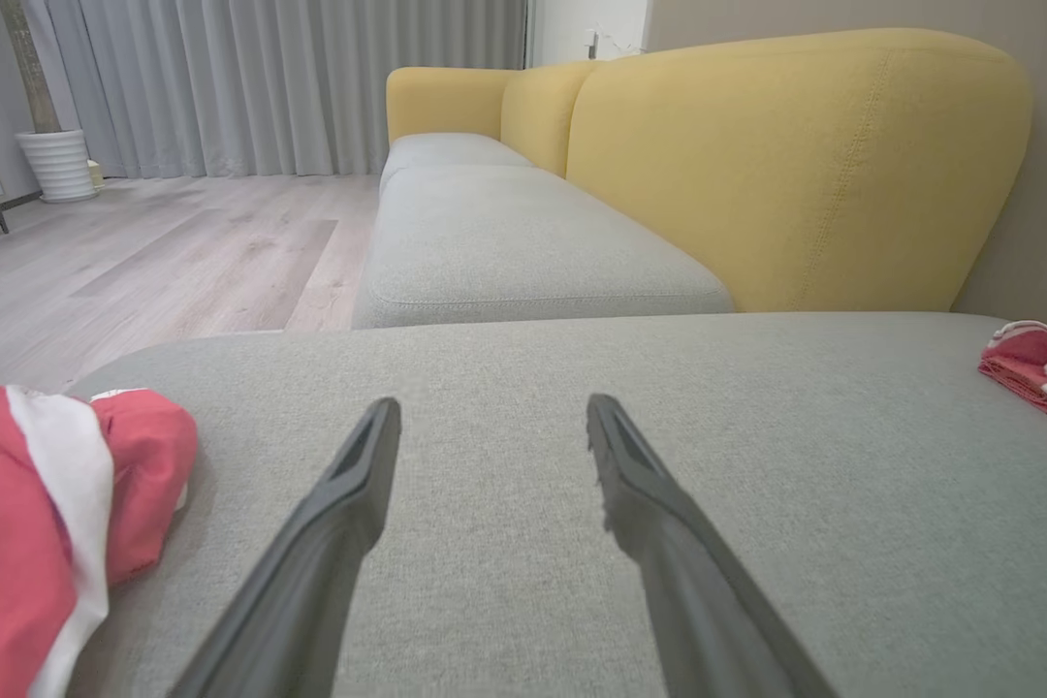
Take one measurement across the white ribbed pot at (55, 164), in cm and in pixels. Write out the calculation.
True size ≈ 28.4 cm
Edge pixels: (33, 170), (87, 158)
Size in the image = √((87 − 33)² + (170 − 158)²) = 55 px
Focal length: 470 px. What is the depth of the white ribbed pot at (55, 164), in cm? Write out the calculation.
Distance from the camera = focal length × true size ÷ size in the image = 470 × 28.4 ÷ 55 = 242.7 cm
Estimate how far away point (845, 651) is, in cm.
19.9
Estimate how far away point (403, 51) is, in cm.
321.6
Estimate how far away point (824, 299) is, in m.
0.658
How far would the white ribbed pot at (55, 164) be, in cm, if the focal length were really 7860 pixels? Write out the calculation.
Distance from the camera = focal length × true size ÷ size in the image = 7860 × 28.4 ÷ 55 = 4058.6 cm
